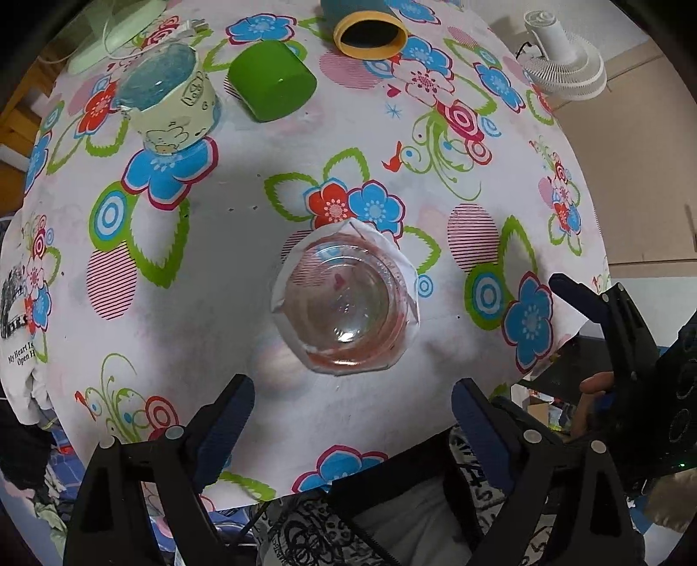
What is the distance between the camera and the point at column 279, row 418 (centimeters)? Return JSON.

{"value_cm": 17.0}

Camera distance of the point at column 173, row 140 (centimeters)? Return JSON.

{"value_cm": 12.7}

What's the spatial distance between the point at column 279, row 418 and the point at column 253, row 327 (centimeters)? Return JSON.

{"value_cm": 6.6}

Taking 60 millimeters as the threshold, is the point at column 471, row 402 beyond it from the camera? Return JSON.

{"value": true}

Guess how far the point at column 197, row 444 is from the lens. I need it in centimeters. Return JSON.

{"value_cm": 6.5}

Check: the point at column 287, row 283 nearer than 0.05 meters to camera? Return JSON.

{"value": false}

